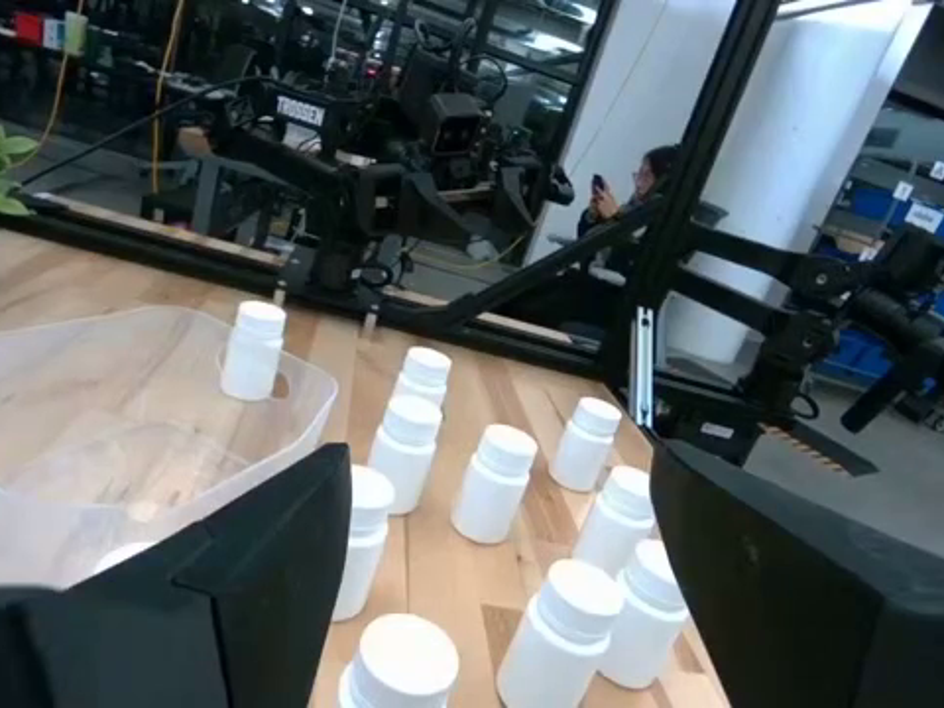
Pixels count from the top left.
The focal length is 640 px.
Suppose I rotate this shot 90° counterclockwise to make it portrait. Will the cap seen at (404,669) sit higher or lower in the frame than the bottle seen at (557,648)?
Lower
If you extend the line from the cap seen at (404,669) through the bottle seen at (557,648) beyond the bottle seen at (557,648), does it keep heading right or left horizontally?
Right
